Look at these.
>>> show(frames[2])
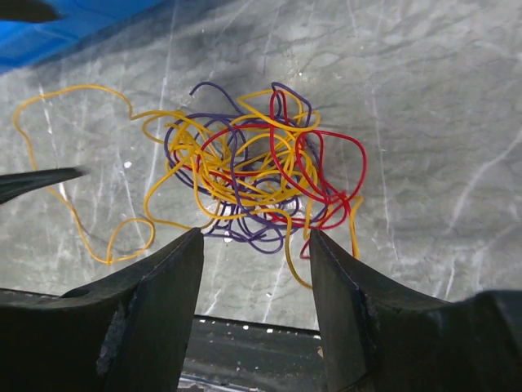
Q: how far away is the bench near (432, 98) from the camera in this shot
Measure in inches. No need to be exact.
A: 7 inches
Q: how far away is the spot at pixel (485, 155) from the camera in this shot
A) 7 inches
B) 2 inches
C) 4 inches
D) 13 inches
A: A
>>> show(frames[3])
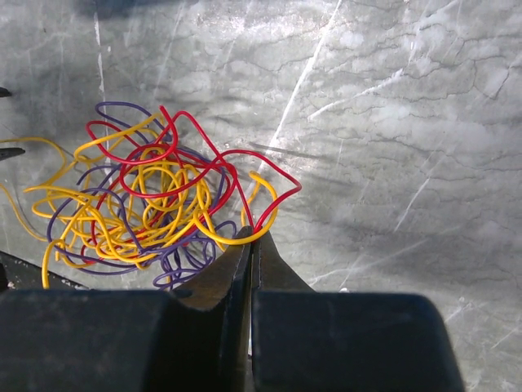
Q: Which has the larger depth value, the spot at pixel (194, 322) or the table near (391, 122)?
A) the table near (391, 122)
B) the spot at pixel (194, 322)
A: A
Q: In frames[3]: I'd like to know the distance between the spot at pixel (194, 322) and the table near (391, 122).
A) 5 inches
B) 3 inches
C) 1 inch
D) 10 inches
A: A
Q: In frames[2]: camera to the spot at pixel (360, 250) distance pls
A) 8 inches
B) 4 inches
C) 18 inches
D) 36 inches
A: A
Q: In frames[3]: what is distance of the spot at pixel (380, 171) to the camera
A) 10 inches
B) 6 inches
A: B
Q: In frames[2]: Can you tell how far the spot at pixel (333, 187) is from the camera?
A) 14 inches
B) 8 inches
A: B
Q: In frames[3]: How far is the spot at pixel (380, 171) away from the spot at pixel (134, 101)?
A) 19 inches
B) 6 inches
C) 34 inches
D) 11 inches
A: B
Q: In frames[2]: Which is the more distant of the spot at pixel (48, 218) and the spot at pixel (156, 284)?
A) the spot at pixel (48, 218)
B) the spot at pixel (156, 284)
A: A
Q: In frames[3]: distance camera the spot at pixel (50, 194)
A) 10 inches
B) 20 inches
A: A
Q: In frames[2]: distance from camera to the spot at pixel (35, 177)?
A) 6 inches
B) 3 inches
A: A
